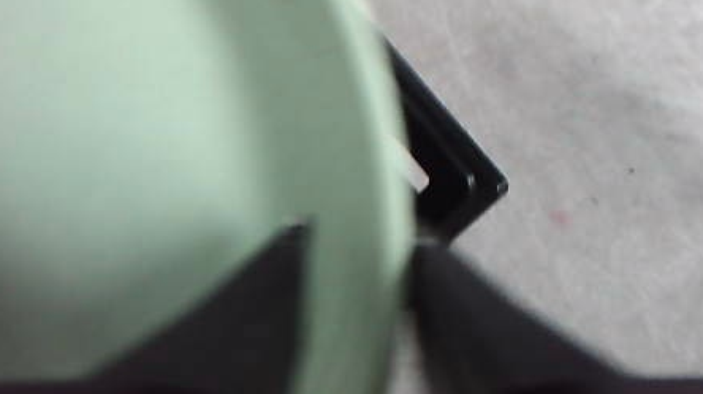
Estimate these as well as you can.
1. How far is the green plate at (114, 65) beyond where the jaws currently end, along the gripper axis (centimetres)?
5
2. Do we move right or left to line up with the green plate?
left
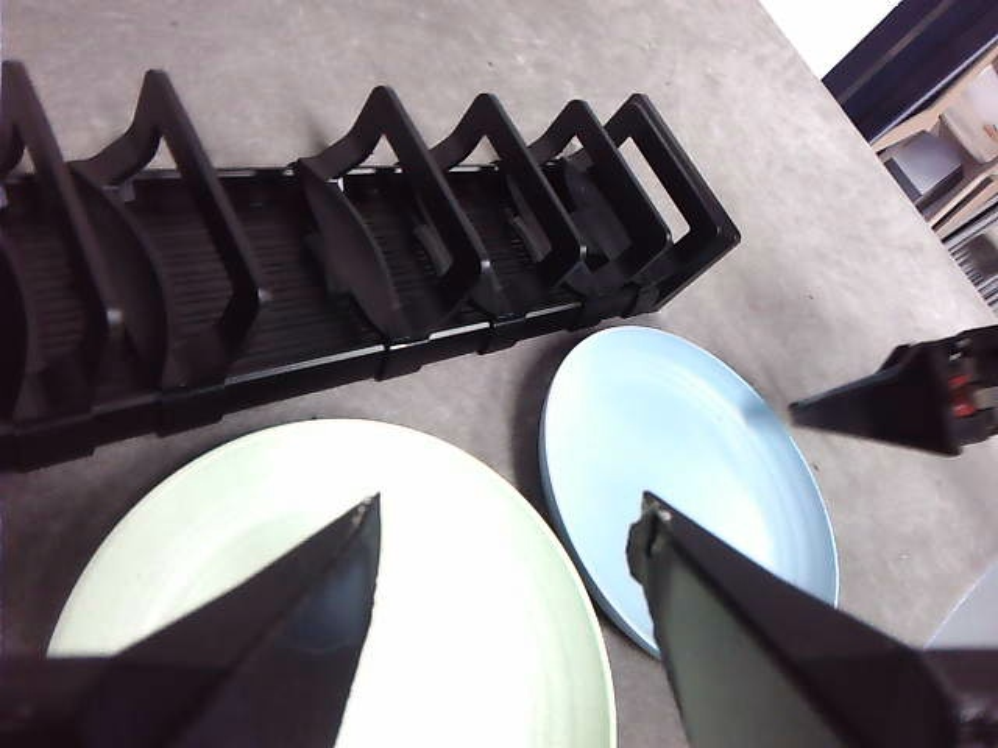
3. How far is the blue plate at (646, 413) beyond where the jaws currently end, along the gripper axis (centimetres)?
28
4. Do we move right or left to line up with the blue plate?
right
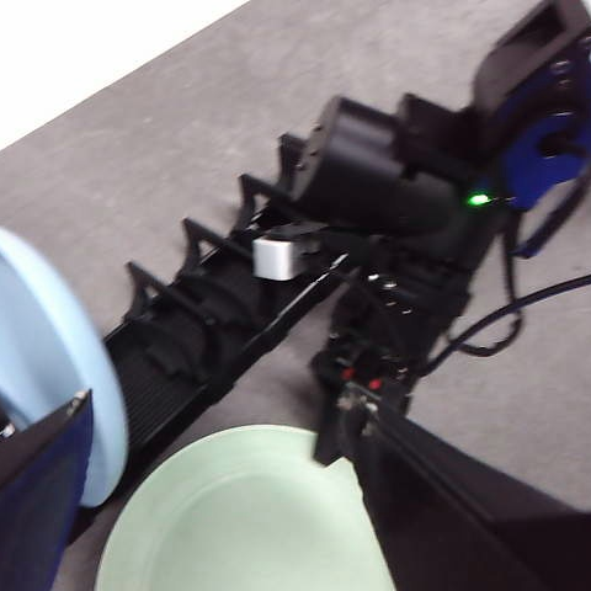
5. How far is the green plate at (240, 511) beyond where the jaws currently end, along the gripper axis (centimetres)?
20
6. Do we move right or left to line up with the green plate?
right
